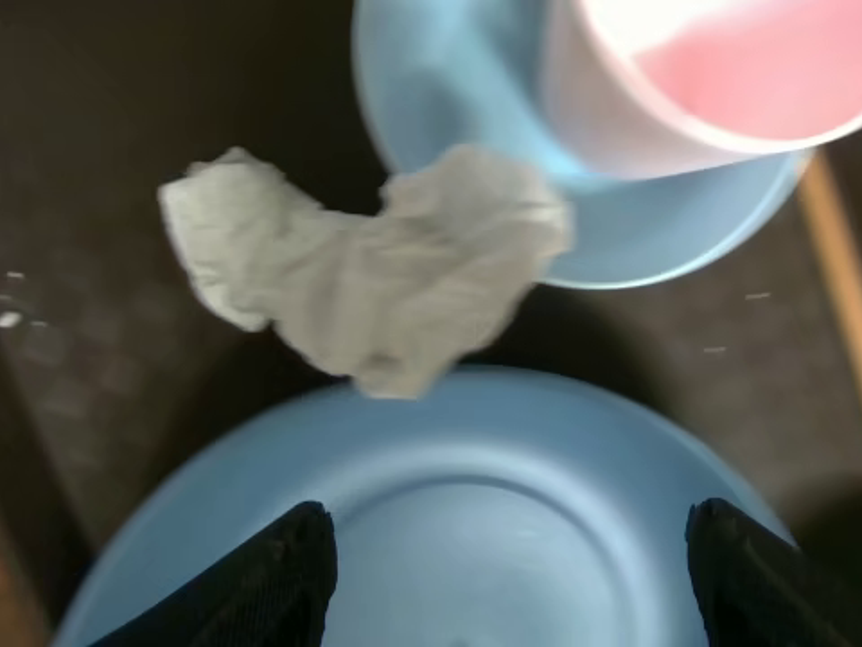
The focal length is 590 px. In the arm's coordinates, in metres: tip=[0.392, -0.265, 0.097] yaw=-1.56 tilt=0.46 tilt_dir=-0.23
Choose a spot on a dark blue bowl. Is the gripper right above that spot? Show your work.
Dark blue bowl: pixel (503, 475)
Spot straight below the gripper: (470, 430)
Gap right in the image ≈ 0.012 m
Gap up in the image ≈ -0.016 m
Image right, in the arm's axes = (cos(yaw), sin(yaw)) = (cos(-1.56), sin(-1.56)) = (0.011, -1.000)
Image up, in the arm's axes = (-sin(yaw), cos(yaw)) = (1.000, 0.011)
Move = gap right × image right + gap up × image up = 0.012 × (0.011, -1.000) + (-0.016) × (1.000, 0.011) = (-0.016, -0.012) m
New position = tip + move = (0.392, -0.265) + (-0.016, -0.012) = (0.376, -0.277) m
Distance to move = √((-0.016)² + (-0.012)²) = 0.02000 m
Lined up (within 0.02 m)? 0.02000 ≥ 0.02, so no
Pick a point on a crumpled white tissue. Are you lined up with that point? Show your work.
Crumpled white tissue: pixel (361, 270)
Spot straight below the gripper: (470, 430)
Gap right in the image ≈ -0.028 m
Gap up in the image ≈ 0.046 m
Image right, in the arm's axes = (cos(yaw), sin(yaw)) = (cos(-1.56), sin(-1.56)) = (0.011, -1.000)
Image up, in the arm's axes = (-sin(yaw), cos(yaw)) = (1.000, 0.011)
Move = gap right × image right + gap up × image up = -0.028 × (0.011, -1.000) + 0.046 × (1.000, 0.011) = (0.046, 0.029) m
New position = tip + move = (0.392, -0.265) + (0.046, 0.029) = (0.438, -0.236) m
Distance to move = √(0.046² + 0.029²) = 0.054 m
Lined up (within 0.02 m)? 0.054 ≥ 0.02, so no
